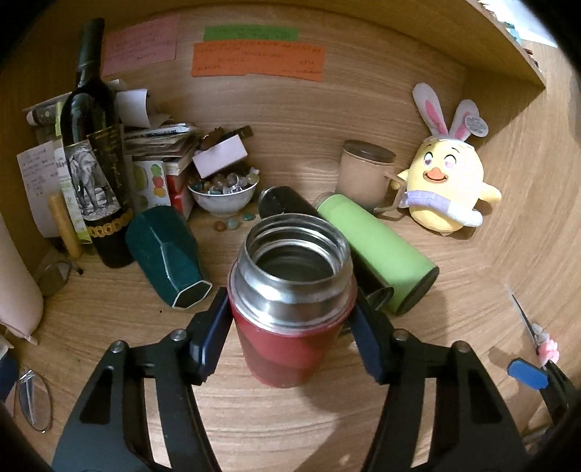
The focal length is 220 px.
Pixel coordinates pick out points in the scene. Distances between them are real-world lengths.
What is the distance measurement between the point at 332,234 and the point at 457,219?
0.985 feet

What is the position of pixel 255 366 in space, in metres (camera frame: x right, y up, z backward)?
(-0.021, -0.081, -0.120)

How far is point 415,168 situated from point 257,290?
0.394 m

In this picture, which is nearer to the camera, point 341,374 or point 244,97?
point 341,374

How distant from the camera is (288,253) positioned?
0.106 meters

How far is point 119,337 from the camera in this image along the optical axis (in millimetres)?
151

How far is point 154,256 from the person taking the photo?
0.174m

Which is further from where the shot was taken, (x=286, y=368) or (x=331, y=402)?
(x=331, y=402)

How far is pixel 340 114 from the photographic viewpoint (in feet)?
1.114

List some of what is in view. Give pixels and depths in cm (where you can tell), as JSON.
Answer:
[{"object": "wine bottle", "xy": [95, 153]}, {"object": "lidded mug", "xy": [364, 174], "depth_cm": 31.6}, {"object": "yellow chick plush", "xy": [444, 182], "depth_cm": 29.4}, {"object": "wooden desk nook", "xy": [291, 418], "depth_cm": 12.5}]

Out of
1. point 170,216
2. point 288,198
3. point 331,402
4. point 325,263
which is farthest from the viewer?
point 288,198

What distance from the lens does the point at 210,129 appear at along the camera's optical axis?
32.4 centimetres

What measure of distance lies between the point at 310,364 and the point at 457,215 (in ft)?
1.021

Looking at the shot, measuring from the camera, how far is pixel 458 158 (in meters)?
0.276

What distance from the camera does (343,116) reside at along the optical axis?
34.2 cm

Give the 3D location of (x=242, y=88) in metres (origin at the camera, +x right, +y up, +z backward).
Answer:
(-0.076, 0.232, -0.291)

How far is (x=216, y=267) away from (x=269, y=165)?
21.3 cm

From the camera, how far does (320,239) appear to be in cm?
9.9
